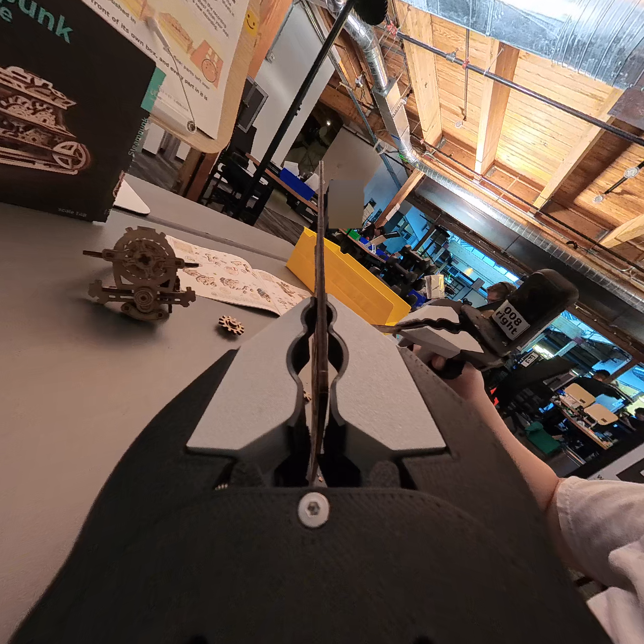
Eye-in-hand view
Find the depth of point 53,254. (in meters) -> About 0.228 meters.
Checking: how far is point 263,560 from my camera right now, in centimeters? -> Approximately 4.4 centimeters.
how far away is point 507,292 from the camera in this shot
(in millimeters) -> The depth is 4564 millimeters.
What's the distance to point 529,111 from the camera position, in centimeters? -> Looks like 361.5 centimeters.
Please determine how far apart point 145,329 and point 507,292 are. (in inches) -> ~215.0 inches
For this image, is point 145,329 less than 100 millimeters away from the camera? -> no
